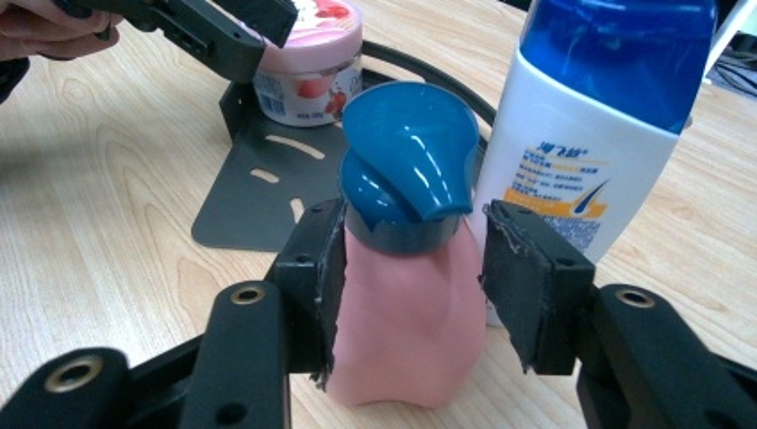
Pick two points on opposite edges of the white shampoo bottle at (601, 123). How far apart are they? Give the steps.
Actual size ≈ 5.3 cm
Endpoints: (502, 97), (676, 144)
Size in pixels = sqrt((676 - 502)^2 + (144 - 97)^2) = 180 px
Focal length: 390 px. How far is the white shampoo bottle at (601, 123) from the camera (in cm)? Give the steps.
Depth = focal length * actual size / size in pixels = 390 * 5.3 / 180 = 11.5 cm
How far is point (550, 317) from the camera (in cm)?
7.3
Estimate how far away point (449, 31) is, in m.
0.442
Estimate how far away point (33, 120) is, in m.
0.331
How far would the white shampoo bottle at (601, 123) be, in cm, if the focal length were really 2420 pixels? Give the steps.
Depth = focal length * actual size / size in pixels = 2420 * 5.3 / 180 = 71.3 cm
